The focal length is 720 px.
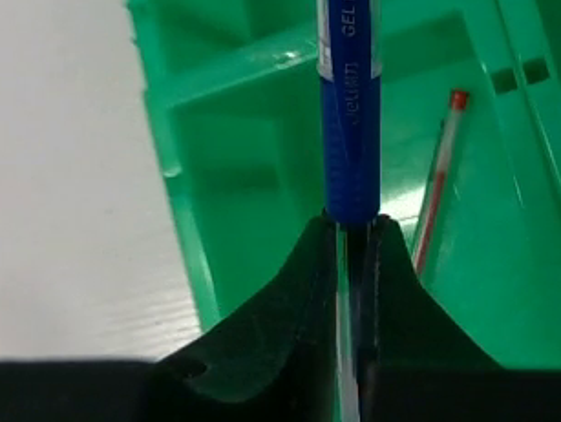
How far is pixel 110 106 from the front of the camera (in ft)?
1.163

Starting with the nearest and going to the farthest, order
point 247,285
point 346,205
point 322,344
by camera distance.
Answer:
point 322,344, point 346,205, point 247,285

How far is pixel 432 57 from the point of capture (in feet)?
0.856

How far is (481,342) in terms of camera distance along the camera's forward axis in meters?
0.281

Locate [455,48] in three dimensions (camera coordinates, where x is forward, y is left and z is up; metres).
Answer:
(0.255, -0.065, 0.060)

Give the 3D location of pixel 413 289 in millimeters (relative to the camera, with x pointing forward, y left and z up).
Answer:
(103, -19, -11)

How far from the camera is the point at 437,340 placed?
0.084m

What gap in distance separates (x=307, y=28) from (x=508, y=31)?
0.065 metres

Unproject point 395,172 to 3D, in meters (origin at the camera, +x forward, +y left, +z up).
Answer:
(0.294, -0.048, 0.016)

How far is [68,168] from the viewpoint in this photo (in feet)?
1.192

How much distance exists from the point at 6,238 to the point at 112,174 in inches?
2.67

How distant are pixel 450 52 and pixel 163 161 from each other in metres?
0.111

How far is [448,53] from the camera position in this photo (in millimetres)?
263

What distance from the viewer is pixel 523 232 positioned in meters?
0.273

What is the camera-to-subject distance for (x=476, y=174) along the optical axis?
28.1 centimetres

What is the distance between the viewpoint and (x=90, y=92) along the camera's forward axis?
35.9 centimetres

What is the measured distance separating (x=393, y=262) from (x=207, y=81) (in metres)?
0.143

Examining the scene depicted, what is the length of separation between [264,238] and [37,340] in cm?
15.5

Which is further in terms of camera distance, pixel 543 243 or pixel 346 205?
pixel 543 243

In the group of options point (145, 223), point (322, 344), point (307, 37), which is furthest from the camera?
point (145, 223)

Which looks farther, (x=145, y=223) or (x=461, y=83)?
(x=145, y=223)

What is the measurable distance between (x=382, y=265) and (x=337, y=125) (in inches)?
1.00

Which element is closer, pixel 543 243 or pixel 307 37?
pixel 543 243
